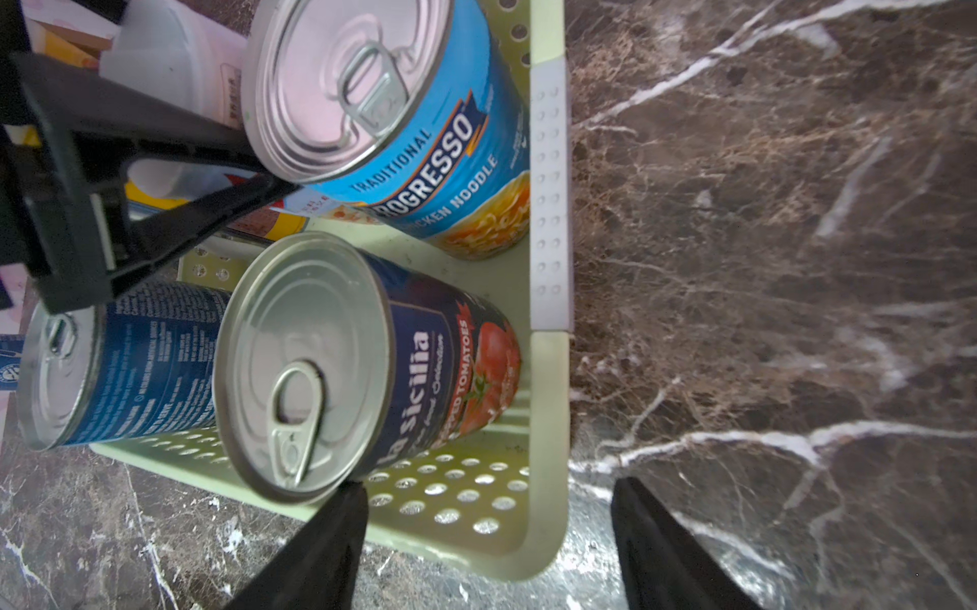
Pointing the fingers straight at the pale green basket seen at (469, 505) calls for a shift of 1 centimetre left and 3 centimetres down.
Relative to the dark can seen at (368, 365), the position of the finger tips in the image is lower.
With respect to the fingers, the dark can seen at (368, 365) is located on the left.
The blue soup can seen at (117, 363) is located 18 centimetres from the end effector's fingertips.
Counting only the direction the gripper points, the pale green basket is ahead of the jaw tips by 2 centimetres.
